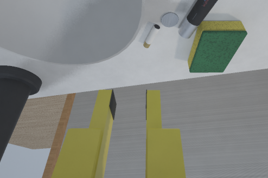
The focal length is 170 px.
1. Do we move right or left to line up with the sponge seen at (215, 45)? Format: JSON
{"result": "right"}
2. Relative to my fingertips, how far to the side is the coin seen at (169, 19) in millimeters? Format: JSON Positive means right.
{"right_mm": 45}
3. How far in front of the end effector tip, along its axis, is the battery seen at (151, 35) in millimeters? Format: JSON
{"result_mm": 133}
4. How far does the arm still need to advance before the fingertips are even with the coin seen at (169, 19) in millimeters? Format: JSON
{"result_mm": 138}
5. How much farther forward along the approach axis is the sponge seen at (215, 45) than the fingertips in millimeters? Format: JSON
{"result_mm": 118}
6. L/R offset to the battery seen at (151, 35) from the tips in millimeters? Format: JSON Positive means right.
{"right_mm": 18}
